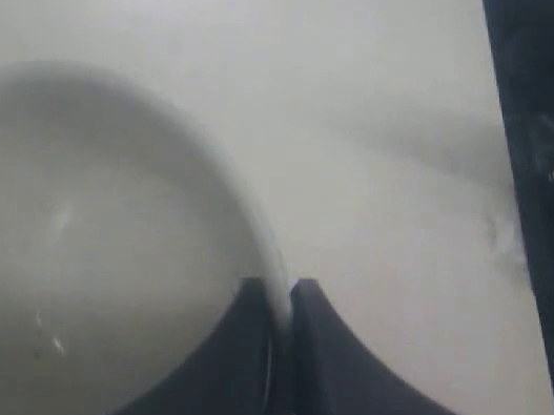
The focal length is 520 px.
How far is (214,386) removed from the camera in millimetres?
73

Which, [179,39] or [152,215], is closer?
[152,215]

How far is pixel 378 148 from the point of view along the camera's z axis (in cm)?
44.3

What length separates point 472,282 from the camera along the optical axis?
0.405 metres

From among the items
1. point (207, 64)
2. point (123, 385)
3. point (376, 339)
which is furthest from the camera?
point (207, 64)

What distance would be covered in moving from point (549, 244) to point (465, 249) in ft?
0.272

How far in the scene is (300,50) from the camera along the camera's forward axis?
472mm

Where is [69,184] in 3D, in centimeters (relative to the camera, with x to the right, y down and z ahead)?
(-6.5, -0.7, 16.4)

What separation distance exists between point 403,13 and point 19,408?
1.679ft

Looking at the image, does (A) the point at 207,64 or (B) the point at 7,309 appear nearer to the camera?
(B) the point at 7,309

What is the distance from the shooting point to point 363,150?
0.438 m

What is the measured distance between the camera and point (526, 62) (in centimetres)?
56.0

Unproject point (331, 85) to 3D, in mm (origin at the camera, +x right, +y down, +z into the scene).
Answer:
(49, -110, 462)

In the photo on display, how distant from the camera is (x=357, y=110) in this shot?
1.500 feet

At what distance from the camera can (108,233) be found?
16.5 centimetres

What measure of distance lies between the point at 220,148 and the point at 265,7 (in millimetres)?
174

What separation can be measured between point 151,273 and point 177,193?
26 millimetres

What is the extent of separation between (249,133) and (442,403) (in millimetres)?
239

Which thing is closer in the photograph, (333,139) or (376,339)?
(376,339)

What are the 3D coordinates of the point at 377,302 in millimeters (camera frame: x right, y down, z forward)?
(73, 68, 374)

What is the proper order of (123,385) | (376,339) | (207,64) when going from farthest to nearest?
(207,64) > (376,339) > (123,385)

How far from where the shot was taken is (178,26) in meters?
0.444

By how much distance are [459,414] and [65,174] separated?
30.5cm
